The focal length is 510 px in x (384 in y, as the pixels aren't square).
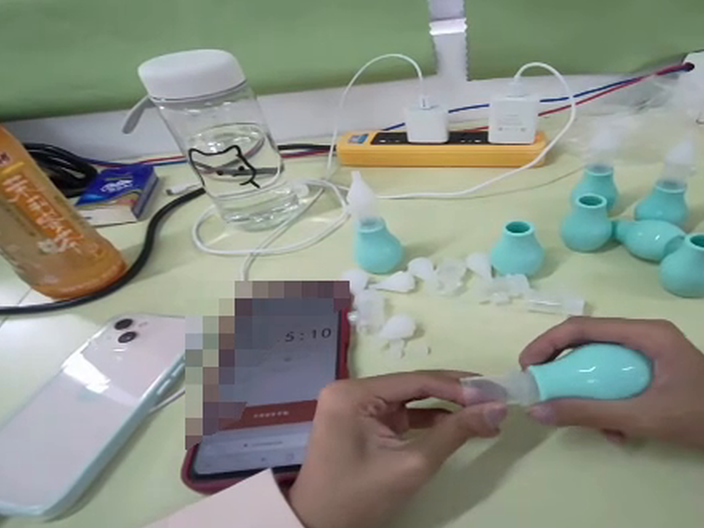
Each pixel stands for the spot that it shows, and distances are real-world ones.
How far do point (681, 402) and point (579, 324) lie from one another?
0.058 meters

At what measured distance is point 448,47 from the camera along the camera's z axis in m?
0.543

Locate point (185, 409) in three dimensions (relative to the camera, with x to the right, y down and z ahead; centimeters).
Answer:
(-9.0, 10.7, 30.8)

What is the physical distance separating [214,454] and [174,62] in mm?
325

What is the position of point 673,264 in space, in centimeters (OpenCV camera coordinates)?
(20.8, 0.1, 30.4)

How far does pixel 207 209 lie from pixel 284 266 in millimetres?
149

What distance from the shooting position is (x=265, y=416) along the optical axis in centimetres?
29.1

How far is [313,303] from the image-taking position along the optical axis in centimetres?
35.1

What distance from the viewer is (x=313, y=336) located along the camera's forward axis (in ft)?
1.097

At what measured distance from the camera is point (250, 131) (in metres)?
0.430

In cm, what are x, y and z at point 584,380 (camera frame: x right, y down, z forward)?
(10.4, 6.9, 22.0)

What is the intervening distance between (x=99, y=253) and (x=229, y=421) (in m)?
0.217

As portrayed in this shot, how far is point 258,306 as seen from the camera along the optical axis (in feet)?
1.173

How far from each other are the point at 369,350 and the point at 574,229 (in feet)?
0.619

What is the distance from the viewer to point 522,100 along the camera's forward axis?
0.440 m

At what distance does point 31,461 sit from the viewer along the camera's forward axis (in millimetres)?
303

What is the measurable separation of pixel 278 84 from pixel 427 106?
0.188 metres

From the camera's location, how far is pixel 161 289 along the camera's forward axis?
0.414 metres
